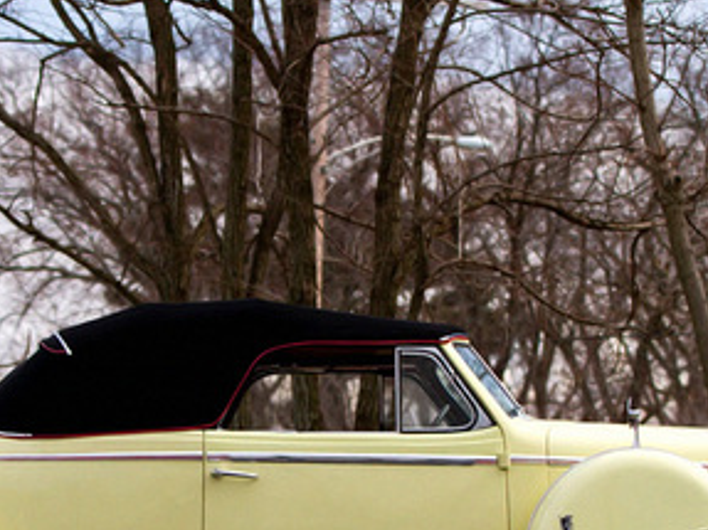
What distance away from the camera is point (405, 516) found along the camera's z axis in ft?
29.5

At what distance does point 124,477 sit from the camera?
8908 mm

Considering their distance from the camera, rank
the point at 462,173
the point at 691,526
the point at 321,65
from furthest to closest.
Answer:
the point at 462,173, the point at 321,65, the point at 691,526

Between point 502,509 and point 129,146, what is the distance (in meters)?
22.3

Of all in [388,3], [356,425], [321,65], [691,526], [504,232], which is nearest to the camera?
[691,526]

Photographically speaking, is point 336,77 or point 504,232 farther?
point 504,232

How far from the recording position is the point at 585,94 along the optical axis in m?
32.0

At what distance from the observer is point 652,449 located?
9019 millimetres

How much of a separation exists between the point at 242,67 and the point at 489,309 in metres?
18.0

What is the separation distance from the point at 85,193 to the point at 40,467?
1066 centimetres

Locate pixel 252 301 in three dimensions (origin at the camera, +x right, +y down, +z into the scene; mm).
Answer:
(-459, 168, 9358)

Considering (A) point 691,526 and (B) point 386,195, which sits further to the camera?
(B) point 386,195

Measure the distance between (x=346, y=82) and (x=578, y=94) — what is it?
16028 mm

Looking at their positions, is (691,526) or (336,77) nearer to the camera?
(691,526)

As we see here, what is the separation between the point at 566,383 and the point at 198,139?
11543 mm

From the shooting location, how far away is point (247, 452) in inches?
353

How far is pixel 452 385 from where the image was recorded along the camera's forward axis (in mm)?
9253

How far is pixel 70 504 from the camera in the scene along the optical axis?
8858 millimetres

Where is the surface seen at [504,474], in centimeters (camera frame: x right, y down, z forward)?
(67, 93, 911)

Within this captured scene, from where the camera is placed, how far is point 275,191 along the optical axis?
1830 cm

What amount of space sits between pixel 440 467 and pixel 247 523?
89cm

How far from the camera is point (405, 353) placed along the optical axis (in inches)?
368

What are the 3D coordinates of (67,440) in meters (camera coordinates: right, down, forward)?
(-1.25, 0.76, 8.95)
